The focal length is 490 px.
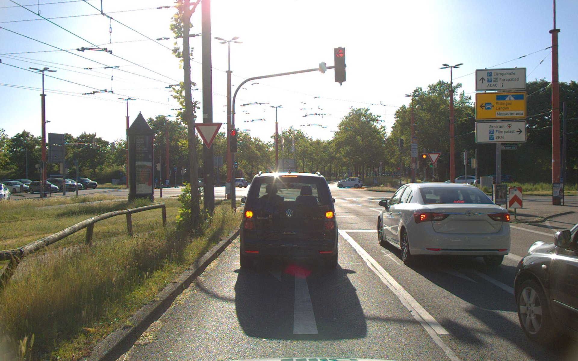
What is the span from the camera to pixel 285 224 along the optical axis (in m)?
8.04

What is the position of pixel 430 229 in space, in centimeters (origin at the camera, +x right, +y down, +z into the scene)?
(231, 84, 820)

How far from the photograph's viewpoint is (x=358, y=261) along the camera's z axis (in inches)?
361

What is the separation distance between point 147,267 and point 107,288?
1.46 m

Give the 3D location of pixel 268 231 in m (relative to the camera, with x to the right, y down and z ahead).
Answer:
(-0.41, 0.82, 7.80)

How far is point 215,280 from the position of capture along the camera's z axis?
752 centimetres

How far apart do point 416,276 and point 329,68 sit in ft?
35.5

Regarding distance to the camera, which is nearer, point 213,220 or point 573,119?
point 213,220

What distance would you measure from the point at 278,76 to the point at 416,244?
1057cm

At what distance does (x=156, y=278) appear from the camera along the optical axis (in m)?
6.69

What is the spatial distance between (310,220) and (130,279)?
2.96 m

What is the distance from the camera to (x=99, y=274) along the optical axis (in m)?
6.41

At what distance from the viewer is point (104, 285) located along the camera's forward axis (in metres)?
6.02

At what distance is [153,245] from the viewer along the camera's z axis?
8994 millimetres

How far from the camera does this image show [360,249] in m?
10.6

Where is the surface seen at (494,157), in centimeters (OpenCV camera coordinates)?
(2816, -275, 6822)

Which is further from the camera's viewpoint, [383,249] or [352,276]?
[383,249]

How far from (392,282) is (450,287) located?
85cm

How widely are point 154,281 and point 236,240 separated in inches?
226

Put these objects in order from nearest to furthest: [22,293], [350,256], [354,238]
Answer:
[22,293], [350,256], [354,238]

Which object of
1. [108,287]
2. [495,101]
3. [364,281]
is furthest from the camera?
[495,101]

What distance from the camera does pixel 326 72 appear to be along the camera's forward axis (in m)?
17.1

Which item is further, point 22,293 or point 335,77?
point 335,77
